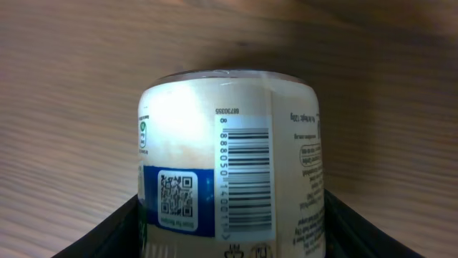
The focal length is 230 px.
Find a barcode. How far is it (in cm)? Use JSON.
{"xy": [247, 179], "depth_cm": 6.5}
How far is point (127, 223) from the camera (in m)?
0.070
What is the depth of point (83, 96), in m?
0.133
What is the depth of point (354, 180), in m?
0.121
